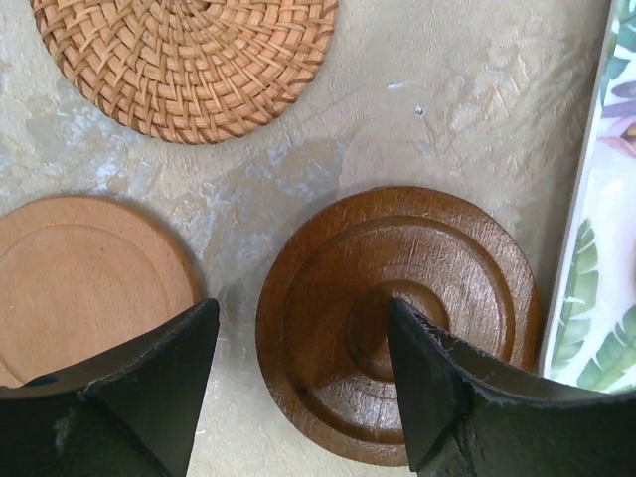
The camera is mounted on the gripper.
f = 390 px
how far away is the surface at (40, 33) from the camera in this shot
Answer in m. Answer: In this image, the depth of the surface at (40, 33) is roughly 0.136 m.
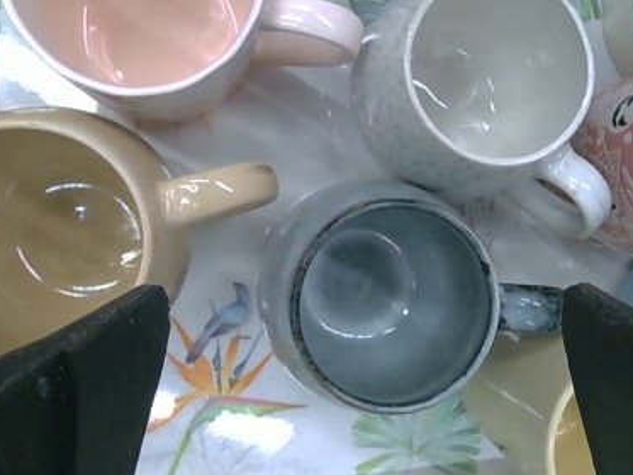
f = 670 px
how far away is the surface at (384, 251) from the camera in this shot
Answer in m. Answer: In this image, the depth of the surface at (384, 251) is roughly 0.319 m.
